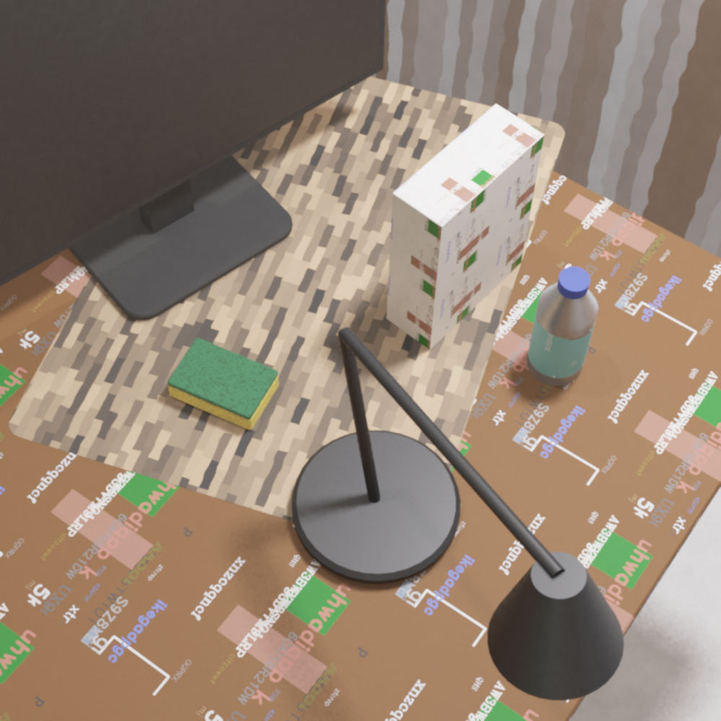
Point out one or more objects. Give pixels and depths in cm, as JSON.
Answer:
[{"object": "box", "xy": [461, 224], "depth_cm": 129.8}, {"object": "bottle", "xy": [562, 329], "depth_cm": 132.8}]

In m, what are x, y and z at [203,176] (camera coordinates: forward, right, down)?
(1.552, -0.180, -0.211)

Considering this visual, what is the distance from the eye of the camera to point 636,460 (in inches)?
53.70

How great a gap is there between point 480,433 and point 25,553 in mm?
464

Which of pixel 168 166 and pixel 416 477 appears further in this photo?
pixel 168 166

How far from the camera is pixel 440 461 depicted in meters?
1.339

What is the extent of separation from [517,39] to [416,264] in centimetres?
69.2

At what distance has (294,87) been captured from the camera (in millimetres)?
1472

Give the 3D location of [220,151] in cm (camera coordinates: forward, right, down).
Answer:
(146.4, -15.2, -22.6)

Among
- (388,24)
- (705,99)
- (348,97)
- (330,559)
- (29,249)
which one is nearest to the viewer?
(330,559)

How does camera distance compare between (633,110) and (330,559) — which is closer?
(330,559)

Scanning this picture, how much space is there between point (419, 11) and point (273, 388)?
82.6 centimetres

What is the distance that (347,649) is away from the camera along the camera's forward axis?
4.100 feet

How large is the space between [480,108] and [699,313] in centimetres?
37.4

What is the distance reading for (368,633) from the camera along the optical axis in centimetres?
125.9

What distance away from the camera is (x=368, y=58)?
1.524 m

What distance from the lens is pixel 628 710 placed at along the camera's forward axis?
1.971 meters

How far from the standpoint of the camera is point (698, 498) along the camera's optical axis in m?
1.341
